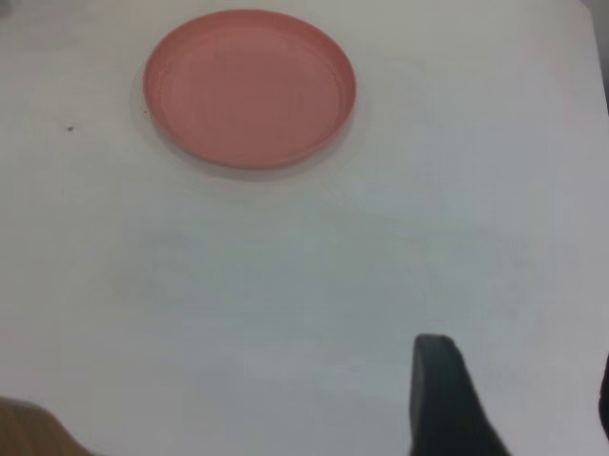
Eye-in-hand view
Comparing how far the point at column 380, row 82 and the point at column 111, row 321 are from the camera, the nearer is the point at column 111, row 321.
The image puts the point at column 445, row 327 at a depth of 462 mm.
The depth of the point at column 236, row 369 is 432 mm.
The distance from the camera to the point at column 18, row 263 comes out to 466 mm.
The camera depth at the point at column 508, row 271 is 494 mm.
The depth of the point at column 136, row 334 is 441 mm.
